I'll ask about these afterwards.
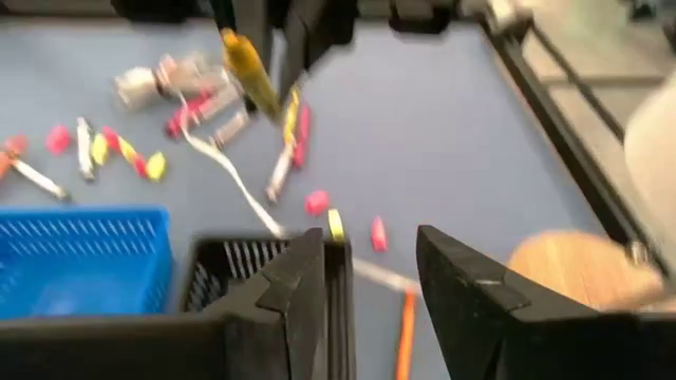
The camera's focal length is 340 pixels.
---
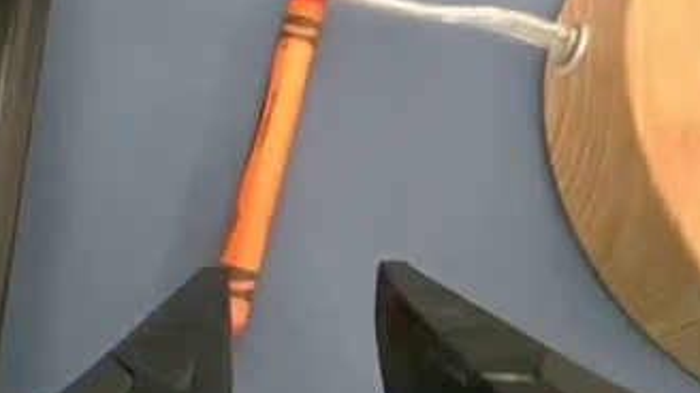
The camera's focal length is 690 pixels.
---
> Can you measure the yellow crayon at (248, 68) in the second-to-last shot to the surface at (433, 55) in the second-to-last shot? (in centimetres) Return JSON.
{"value_cm": 46.4}
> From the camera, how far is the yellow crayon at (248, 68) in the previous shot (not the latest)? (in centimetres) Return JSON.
{"value_cm": 9.0}
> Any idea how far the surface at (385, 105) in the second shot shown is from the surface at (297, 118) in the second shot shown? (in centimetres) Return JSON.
{"value_cm": 2.5}
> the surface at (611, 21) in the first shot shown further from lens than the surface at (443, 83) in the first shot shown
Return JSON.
{"value": true}
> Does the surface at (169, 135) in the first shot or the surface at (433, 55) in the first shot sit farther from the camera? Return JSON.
{"value": "surface at (433, 55) in the first shot"}
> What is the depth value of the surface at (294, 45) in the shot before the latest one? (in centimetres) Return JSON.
{"value_cm": 14.1}
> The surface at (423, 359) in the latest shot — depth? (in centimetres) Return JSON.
{"value_cm": 8.6}
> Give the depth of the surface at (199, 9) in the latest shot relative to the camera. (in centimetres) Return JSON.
{"value_cm": 16.5}
